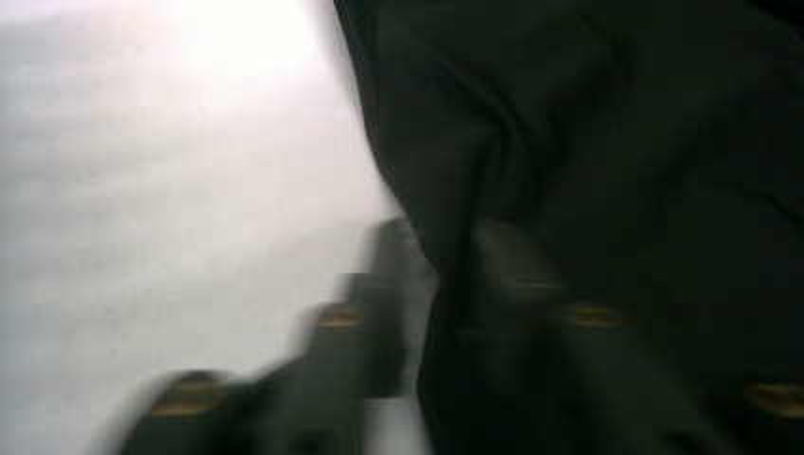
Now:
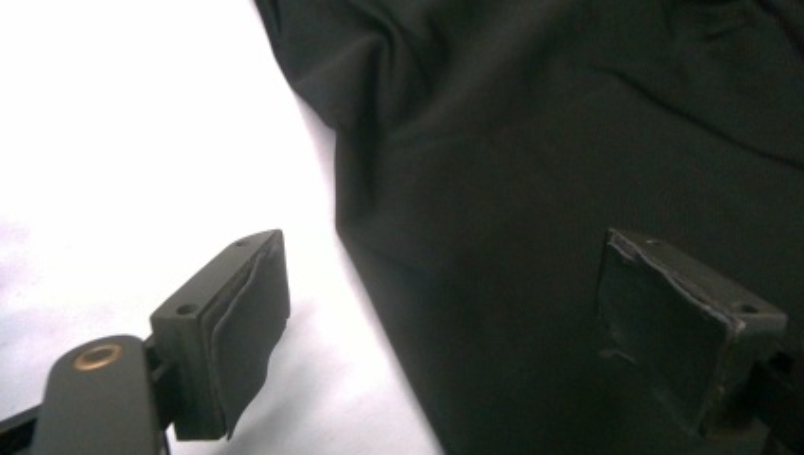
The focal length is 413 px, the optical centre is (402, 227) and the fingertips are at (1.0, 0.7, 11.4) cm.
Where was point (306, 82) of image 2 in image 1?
[400, 172]
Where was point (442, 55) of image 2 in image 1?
[560, 160]
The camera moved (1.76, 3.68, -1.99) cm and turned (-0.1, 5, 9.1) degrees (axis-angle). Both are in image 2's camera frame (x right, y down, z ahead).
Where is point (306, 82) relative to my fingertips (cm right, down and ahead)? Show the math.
Same point in image 1: (400, 172)
Lens distortion: small
With the camera's turn undone = (400, 172) rotated by (0.1, -5, -9.1) degrees = (355, 175)
Parallax in y = 175 - 82 = 93 px
Pixels from centre = 175 - 227 = -52 px
Depth = (focal length * move down - pixels from centre * move ahead) / parallax = (413 * 3.68 - (-52) * (-1.99)) / 93 = (1519.84 - 103.48) / 93 = 1416.36 / 93 = 15.2 cm
Right of the camera = (x - centre x) * depth / focal length = (306 - 402) * 15.2 / 413 = -3.5 cm
Down from the camera = (y - centre y) * depth / focal length = (82 - 227) * 15.2 / 413 = -5.3 cm
Offset = (right, down, depth) - fingertips = (-3.5, -5.3, 15.2) - (1.0, 0.7, 11.4) = (-4.5, -6.0, 3.8) cm
Between the fingers? no
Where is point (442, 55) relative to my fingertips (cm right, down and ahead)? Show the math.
Same point in image 1: (560, 160)
Lens distortion: small
With the camera's turn undone = (560, 160) rotated by (0.1, -5, -9.1) degrees = (508, 140)
Parallax in y = 140 - 55 = 85 px
Pixels from centre = 140 - 227 = -87 px
Depth = (focal length * move down - pixels from centre * move ahead) / parallax = (413 * 3.68 - (-87) * (-1.99)) / 85 = (1519.84 - 173.13) / 85 = 1346.71 / 85 = 15.8 cm
Right of the camera = (x - centre x) * depth / focal length = (442 - 402) * 15.8 / 413 = 1.5 cm
Down from the camera = (y - centre y) * depth / focal length = (55 - 227) * 15.8 / 413 = -6.6 cm
Offset = (right, down, depth) - fingertips = (1.5, -6.6, 15.8) - (1.0, 0.7, 11.4) = (0.5, -7.3, 4.4) cm
Between the fingers? no
